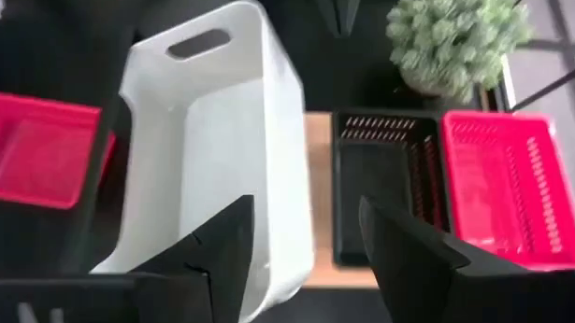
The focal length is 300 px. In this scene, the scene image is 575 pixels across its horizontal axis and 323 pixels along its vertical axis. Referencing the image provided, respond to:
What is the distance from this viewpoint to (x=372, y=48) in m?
0.465

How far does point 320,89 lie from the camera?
436mm

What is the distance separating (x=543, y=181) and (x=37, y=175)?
579mm

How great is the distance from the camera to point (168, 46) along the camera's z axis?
0.238m

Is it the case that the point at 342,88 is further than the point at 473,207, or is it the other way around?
the point at 342,88

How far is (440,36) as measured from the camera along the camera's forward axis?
1.078ft

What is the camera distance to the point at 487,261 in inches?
2.49

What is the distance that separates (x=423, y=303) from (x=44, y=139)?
470 millimetres

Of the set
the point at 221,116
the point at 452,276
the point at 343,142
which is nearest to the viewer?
the point at 452,276

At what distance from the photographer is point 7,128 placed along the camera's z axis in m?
0.381

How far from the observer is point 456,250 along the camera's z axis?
0.068m

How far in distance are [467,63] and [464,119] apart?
7.0 centimetres

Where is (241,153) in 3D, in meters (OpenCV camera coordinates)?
(-0.039, -0.007, 0.266)

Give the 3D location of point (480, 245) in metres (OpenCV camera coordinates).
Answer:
(0.209, 0.091, 0.329)

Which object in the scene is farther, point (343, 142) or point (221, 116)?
point (343, 142)

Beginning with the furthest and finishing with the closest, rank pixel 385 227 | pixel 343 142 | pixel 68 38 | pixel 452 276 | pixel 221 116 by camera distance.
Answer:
1. pixel 68 38
2. pixel 343 142
3. pixel 221 116
4. pixel 385 227
5. pixel 452 276

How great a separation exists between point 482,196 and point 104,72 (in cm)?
52.1

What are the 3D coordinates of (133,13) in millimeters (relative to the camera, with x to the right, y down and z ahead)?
(-235, -226, 464)

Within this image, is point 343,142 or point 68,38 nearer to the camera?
point 343,142

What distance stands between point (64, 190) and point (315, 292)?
0.323 meters

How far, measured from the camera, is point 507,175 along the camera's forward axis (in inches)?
13.98

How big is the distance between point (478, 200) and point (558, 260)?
0.295 feet

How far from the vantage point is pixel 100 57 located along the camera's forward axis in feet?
1.441
